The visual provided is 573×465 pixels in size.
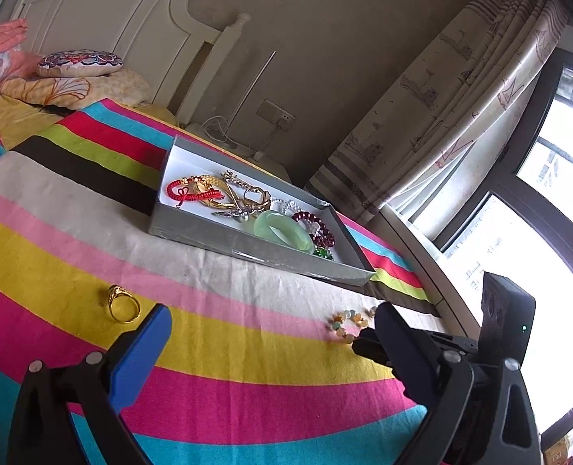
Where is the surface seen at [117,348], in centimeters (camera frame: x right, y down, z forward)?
(-6.0, 4.2, 6.6)

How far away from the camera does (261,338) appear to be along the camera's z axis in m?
0.175

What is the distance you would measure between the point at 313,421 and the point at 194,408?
0.087 metres

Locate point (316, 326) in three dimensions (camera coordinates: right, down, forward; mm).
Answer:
(30, 90, 224)

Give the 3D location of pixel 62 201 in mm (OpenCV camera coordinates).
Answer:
(-184, -27, 139)

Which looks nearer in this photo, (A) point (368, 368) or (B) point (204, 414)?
(B) point (204, 414)

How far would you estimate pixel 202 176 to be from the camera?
283mm

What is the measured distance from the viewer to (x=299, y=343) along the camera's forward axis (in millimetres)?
194

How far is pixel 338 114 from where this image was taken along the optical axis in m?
1.118

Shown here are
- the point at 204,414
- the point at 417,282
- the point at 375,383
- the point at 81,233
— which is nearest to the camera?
the point at 204,414

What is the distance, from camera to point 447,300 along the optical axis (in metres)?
0.502

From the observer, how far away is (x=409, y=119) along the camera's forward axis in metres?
0.834

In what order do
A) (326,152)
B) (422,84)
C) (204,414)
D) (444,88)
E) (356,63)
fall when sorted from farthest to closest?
(326,152) > (356,63) > (422,84) > (444,88) > (204,414)

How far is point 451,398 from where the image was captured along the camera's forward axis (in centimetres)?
4.6

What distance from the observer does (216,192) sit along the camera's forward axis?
0.265 metres

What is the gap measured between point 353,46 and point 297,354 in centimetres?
127.6

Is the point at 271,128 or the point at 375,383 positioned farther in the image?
the point at 271,128

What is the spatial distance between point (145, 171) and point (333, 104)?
1.085m

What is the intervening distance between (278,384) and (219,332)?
0.056m

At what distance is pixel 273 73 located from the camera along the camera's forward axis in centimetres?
95.7

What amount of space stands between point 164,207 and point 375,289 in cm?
32.8

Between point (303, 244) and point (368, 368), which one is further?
point (303, 244)

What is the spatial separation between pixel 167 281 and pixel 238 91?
42.23 inches
